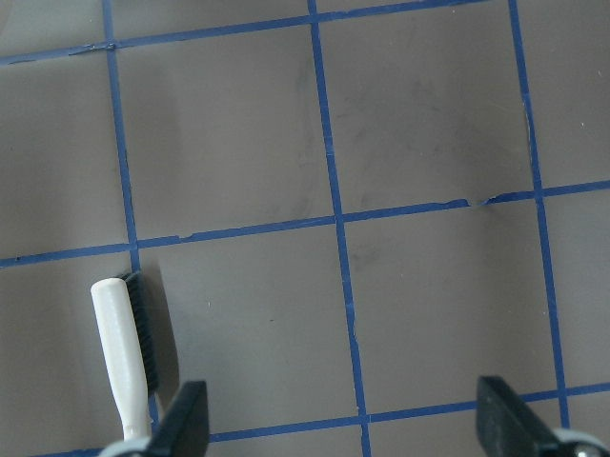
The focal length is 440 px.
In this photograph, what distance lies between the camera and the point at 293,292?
522 millimetres

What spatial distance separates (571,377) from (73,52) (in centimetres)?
70.6

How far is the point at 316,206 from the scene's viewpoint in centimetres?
52.1

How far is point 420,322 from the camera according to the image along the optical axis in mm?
523

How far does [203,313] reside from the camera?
522 millimetres

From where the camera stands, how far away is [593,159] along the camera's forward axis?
0.52 meters

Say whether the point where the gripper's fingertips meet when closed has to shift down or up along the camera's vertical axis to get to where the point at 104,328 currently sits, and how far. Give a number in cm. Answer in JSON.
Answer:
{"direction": "down", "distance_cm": 5.0}

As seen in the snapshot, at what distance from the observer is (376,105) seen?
1.707ft

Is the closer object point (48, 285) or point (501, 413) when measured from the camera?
point (501, 413)

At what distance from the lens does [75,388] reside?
0.52 meters

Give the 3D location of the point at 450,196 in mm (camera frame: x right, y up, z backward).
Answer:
(165, 34, -522)

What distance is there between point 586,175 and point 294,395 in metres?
0.43

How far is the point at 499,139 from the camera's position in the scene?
0.52m

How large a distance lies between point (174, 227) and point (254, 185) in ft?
0.35

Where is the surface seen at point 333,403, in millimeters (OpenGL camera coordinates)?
(27, -211, -523)

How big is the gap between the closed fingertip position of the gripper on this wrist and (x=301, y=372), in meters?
0.38

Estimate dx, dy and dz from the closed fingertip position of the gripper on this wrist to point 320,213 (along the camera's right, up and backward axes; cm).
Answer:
(0.1, 7.4, -36.2)

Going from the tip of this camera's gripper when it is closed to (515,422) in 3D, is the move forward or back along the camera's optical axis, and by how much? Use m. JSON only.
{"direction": "back", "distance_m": 0.042}

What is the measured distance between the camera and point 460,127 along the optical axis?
52.1 cm

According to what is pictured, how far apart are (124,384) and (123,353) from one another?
0.03 metres

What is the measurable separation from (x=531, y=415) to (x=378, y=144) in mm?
429

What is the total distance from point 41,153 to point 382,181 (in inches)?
15.91

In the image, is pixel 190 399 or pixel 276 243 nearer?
pixel 190 399

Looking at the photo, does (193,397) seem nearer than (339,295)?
Yes

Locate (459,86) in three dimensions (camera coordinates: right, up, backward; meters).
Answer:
(0.176, 0.165, -0.520)
